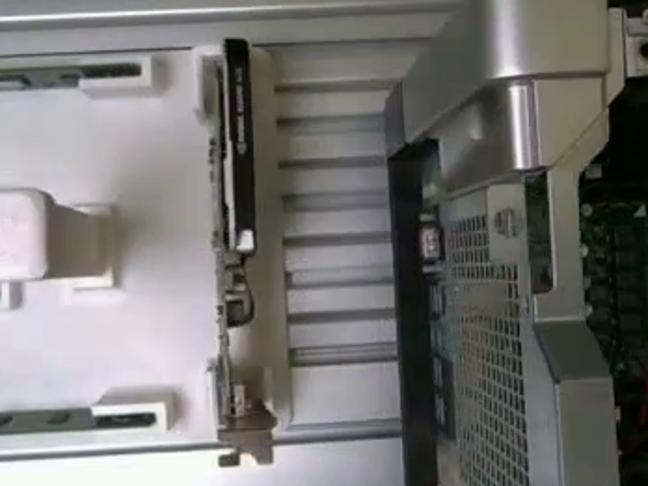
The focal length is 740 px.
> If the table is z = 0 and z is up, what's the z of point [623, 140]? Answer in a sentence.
Point [623, 140] is 1.6 cm above the table.
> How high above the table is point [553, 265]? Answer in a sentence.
Relative to the table, the height of point [553, 265] is 15.0 cm.
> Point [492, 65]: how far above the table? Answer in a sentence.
Measured up from the table, point [492, 65] is at 16.2 cm.
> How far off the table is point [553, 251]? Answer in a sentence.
Relative to the table, the height of point [553, 251] is 15.0 cm.
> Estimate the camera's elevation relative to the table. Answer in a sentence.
The camera is 37.5 cm above the table.
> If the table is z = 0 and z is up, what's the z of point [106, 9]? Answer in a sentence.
Relative to the table, the height of point [106, 9] is 0.0 cm.
